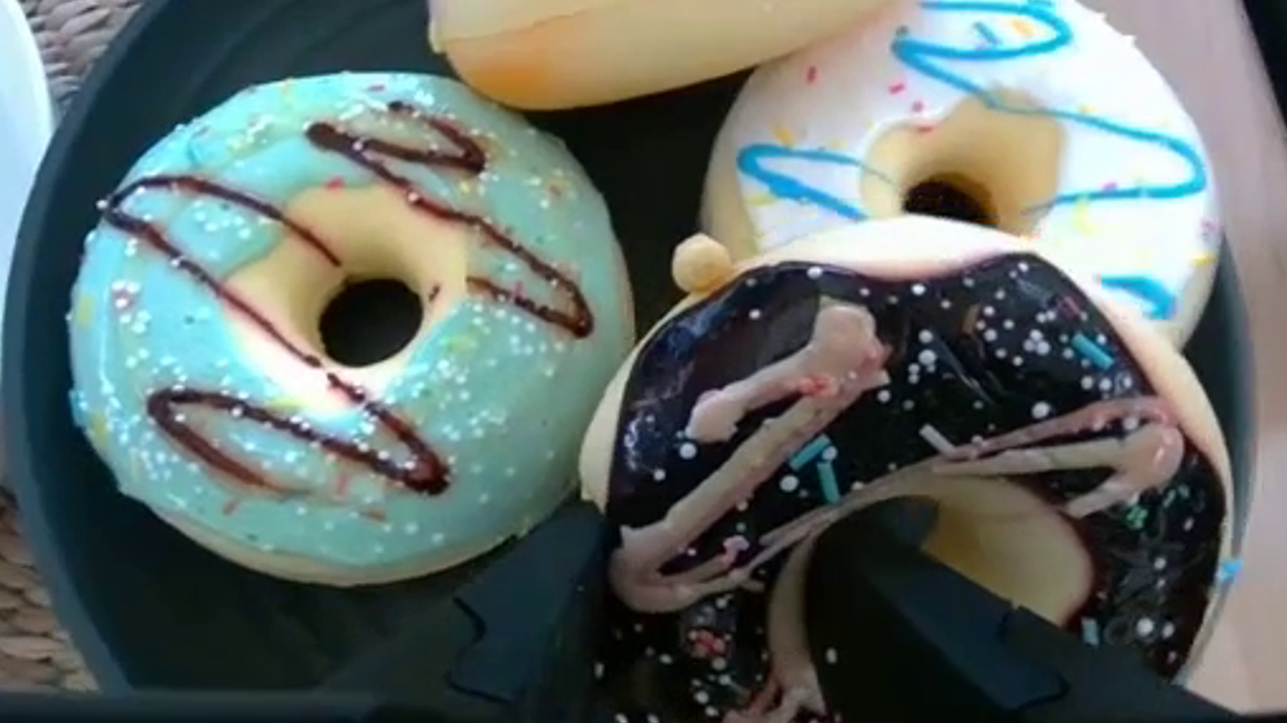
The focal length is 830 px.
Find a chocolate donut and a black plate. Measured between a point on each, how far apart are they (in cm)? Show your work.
Chocolate donut: pixel (894, 364), depth ≈ 7.9 cm
Black plate: pixel (290, 6), depth ≈ 13.9 cm
Gap across the image ≈ 10.4 cm
Depth gap = 13.9 − 7.9 = 6.0 cm
Total distance = √(gap across the image² + depth gap²) = √(10.4² + 6.0²) = 12.0 cm
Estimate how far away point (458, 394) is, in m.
0.107
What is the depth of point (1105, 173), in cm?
11.5
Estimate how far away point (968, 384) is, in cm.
8.0
